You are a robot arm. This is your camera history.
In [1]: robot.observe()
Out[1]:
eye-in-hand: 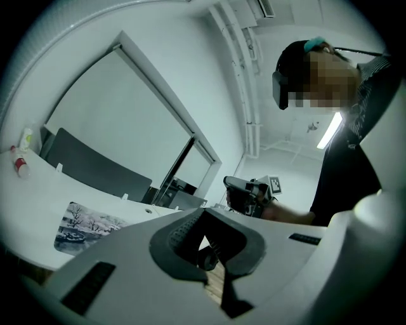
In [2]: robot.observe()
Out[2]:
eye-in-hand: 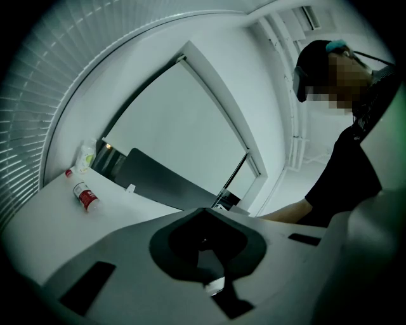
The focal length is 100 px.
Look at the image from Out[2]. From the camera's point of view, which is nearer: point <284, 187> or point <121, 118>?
Point <121, 118>.
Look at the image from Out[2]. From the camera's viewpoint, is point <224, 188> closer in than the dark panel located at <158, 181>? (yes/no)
No.
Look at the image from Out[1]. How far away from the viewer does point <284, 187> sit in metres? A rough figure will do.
2.2 m.
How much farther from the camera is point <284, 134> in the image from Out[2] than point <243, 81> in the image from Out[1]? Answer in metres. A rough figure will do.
0.6 m.
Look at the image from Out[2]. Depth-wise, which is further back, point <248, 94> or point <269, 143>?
Point <269, 143>.
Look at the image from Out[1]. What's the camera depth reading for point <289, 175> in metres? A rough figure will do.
2.3 m.
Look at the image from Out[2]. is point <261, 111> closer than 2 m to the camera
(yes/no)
Yes.
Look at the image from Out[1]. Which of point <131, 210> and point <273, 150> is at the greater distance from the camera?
Point <273, 150>.
